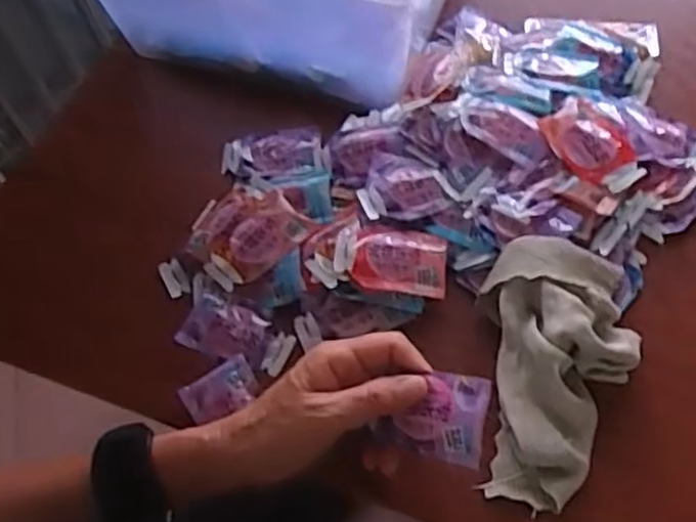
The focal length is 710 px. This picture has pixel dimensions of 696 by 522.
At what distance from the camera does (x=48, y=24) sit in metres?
0.914

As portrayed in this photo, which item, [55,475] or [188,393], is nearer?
[55,475]

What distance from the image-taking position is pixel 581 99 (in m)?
0.552

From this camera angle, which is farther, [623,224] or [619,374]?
[623,224]

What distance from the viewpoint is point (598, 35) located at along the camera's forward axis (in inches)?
23.82

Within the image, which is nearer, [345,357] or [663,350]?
[345,357]

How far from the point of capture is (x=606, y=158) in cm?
50.6

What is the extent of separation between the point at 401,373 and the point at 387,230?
12.7cm

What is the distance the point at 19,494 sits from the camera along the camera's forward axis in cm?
42.8

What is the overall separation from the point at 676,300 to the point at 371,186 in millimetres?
231

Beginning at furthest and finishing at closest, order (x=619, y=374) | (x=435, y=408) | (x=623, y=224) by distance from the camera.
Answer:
(x=623, y=224)
(x=619, y=374)
(x=435, y=408)

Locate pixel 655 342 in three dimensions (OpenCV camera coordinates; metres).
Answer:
(0.208, 0.055, 0.470)

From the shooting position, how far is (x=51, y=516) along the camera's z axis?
1.427ft

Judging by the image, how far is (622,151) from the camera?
514 millimetres

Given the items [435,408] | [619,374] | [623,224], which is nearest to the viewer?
[435,408]

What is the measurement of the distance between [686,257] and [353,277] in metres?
0.241

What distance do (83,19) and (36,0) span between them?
5.7cm

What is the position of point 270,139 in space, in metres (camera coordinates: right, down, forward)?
(-0.062, -0.098, 0.579)

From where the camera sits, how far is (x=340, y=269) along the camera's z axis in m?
0.491

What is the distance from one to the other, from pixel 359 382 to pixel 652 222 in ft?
0.843

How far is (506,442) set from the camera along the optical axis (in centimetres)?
44.1

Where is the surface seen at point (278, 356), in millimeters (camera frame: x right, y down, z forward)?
(-47, 65, 488)

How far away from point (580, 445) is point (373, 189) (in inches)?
8.90
